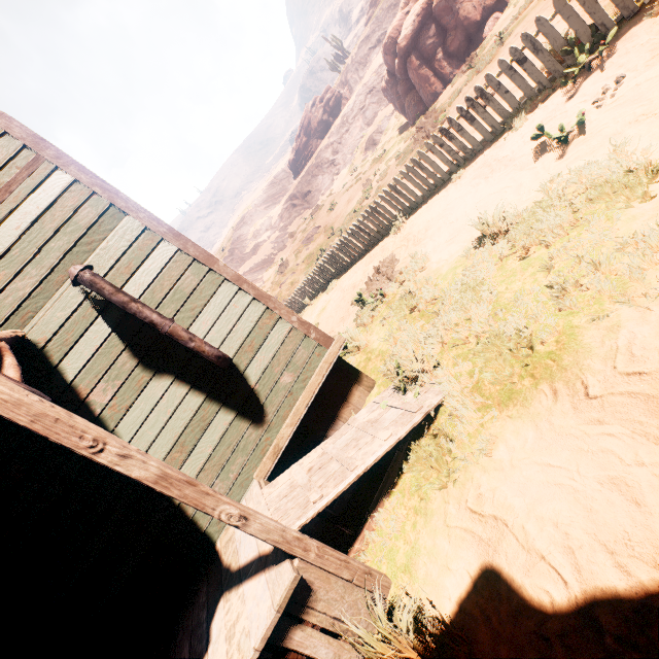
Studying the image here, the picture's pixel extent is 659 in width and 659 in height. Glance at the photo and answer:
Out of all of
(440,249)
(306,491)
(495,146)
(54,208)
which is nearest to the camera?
(306,491)

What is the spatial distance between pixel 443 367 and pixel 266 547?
2.49m

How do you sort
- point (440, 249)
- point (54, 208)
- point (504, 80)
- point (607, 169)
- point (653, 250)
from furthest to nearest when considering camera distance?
1. point (504, 80)
2. point (440, 249)
3. point (54, 208)
4. point (607, 169)
5. point (653, 250)

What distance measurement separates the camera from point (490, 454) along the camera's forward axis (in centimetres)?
261

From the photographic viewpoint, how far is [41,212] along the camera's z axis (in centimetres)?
362

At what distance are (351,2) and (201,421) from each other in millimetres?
96038

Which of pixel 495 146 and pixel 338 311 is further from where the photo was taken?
pixel 338 311

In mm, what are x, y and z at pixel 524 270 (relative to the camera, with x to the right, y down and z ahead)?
(2114, -642, 3570)

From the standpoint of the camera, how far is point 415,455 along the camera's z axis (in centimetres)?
319

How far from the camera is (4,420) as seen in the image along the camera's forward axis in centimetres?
336

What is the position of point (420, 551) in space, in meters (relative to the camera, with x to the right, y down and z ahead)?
(0.72, 1.76, 2.61)

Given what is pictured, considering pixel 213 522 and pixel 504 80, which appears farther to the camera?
pixel 504 80

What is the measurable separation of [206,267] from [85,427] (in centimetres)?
251

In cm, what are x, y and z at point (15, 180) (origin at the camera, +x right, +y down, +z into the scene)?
(-339, -161, 356)

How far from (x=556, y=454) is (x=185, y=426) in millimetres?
3672

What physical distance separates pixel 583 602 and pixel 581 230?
3.04 meters

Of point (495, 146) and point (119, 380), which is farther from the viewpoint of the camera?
point (495, 146)

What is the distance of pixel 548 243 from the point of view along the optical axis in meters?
3.45

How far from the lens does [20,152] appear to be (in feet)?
11.9

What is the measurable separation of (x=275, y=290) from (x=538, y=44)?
22.9 m

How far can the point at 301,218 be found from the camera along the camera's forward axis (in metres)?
43.5

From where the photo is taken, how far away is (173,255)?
13.3 ft

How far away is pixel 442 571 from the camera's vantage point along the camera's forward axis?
2365 mm
